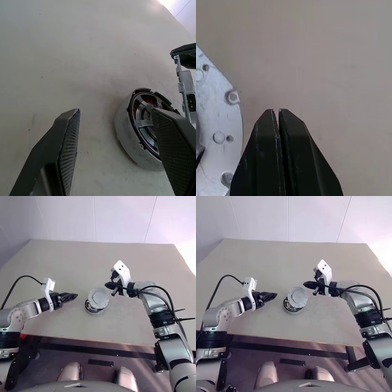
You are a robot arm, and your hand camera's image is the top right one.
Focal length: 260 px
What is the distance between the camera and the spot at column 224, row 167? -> 10.8 centimeters
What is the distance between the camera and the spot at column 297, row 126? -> 8.5 centimeters
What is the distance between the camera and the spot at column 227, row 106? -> 10.3 centimeters
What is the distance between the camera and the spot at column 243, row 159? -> 7.3 centimeters
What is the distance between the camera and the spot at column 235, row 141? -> 10.6 centimeters
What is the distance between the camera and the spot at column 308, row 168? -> 7.0 centimeters
